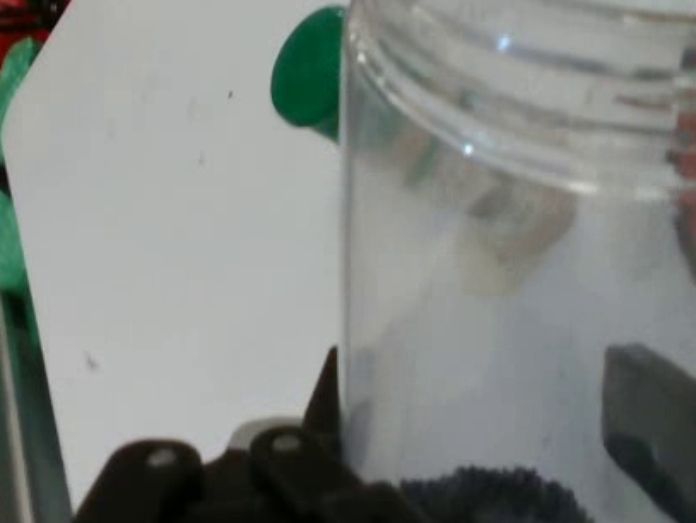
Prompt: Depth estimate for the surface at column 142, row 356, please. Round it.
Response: 51 cm

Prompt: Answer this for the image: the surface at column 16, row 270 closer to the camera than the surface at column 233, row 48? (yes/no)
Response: no

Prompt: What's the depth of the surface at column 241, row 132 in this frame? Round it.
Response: 51 cm

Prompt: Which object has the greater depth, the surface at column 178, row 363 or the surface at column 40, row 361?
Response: the surface at column 40, row 361

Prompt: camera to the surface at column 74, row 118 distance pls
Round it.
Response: 67 cm

